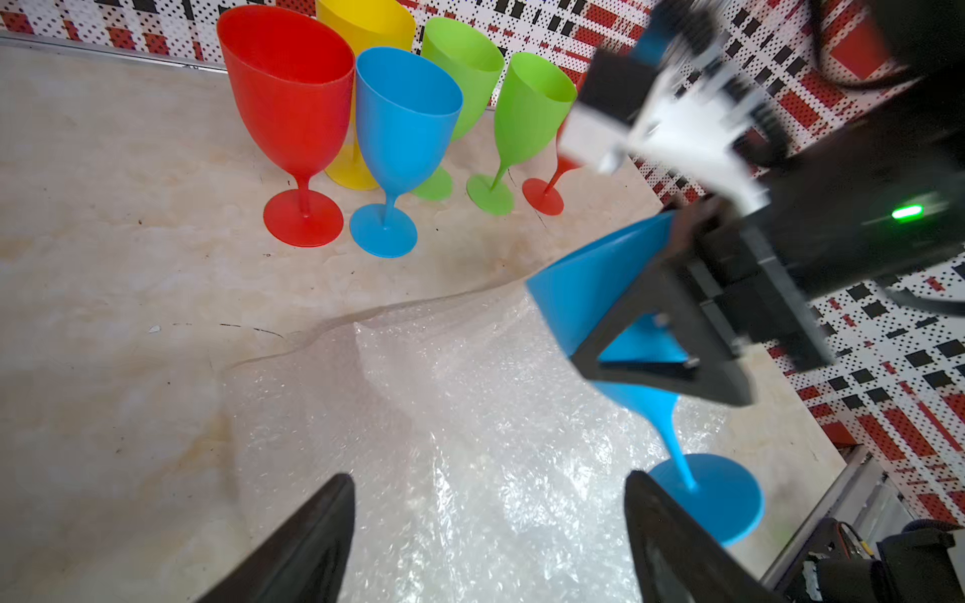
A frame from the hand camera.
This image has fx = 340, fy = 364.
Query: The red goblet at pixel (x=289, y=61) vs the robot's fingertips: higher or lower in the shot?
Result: Higher
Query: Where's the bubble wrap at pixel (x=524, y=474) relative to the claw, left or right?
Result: Right
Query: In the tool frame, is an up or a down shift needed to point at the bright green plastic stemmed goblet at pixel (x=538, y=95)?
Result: Up
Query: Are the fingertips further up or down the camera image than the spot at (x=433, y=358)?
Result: Down
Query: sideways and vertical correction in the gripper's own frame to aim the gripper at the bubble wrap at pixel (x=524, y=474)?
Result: 3.3 cm to the right and 18.2 cm down
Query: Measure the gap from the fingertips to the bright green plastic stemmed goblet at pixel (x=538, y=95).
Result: 35.6 cm
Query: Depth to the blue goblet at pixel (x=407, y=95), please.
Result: 30.8 cm
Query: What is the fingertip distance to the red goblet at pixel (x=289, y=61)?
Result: 32.2 cm
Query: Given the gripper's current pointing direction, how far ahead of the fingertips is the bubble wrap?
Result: 14.3 cm
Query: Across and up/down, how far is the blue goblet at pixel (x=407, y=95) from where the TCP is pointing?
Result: 7.3 cm to the left and 10.4 cm up
